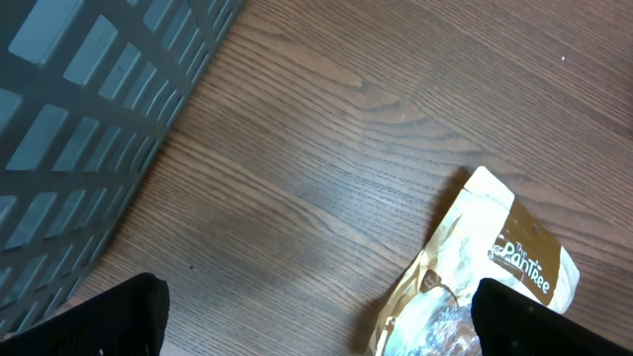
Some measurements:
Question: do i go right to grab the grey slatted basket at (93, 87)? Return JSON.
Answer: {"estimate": false}

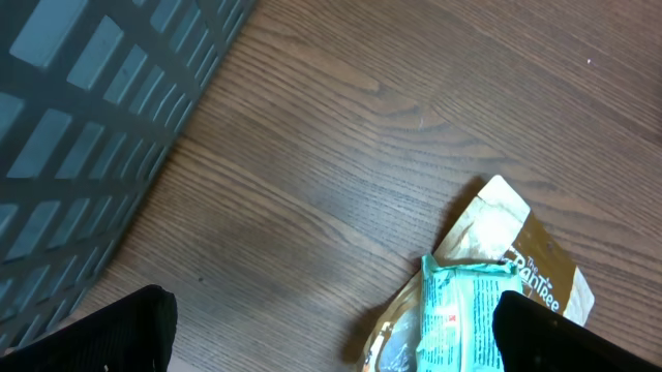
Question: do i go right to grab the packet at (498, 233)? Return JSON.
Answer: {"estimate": true}

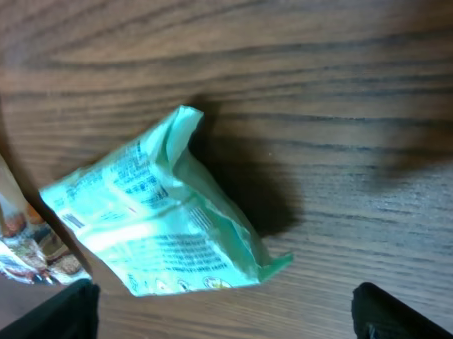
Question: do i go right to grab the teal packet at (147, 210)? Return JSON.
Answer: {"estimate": false}

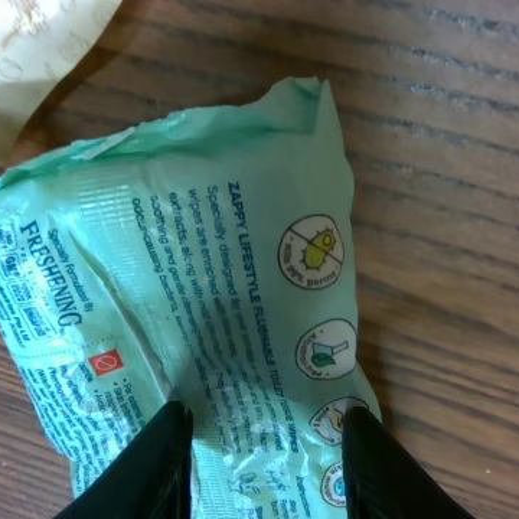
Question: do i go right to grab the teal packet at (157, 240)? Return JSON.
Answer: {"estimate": false}

